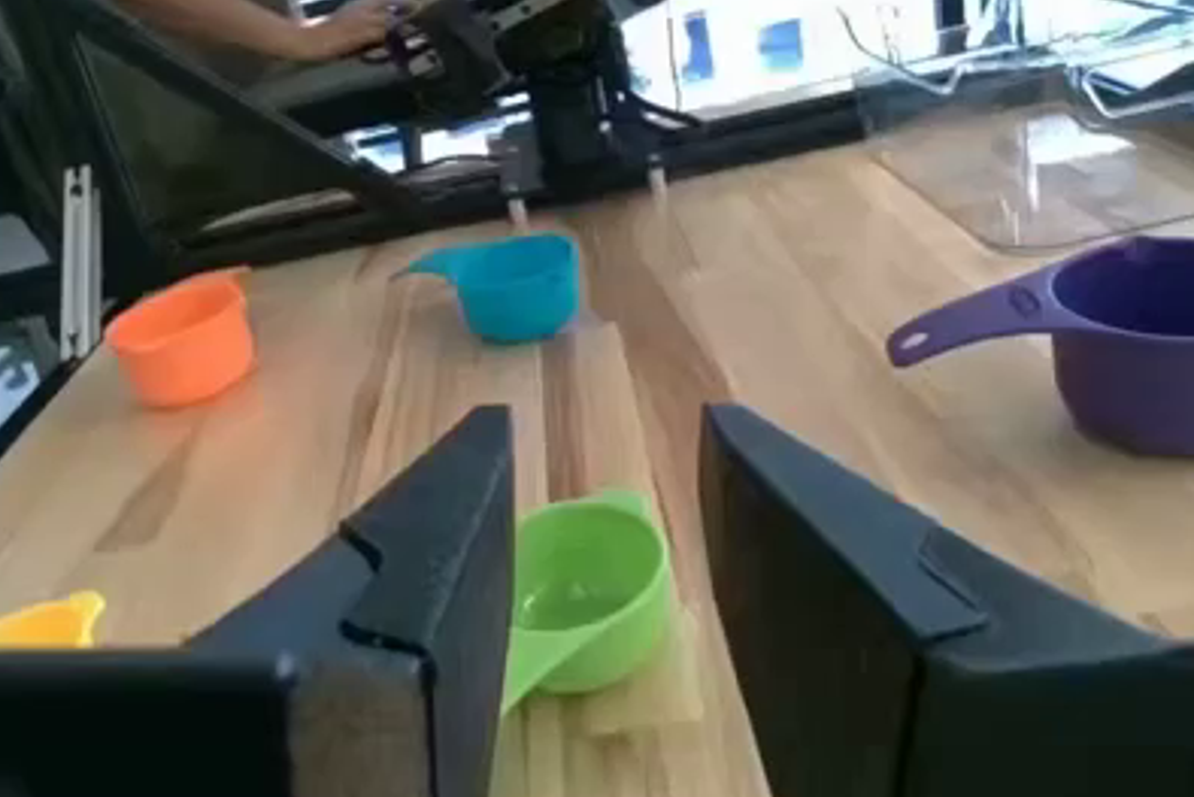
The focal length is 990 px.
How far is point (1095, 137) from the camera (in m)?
0.522
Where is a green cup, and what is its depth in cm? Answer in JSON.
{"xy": [589, 550], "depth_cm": 34.7}
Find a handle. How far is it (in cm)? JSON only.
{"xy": [1013, 307], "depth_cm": 36.9}
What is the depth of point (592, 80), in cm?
73.5
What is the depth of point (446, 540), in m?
0.072
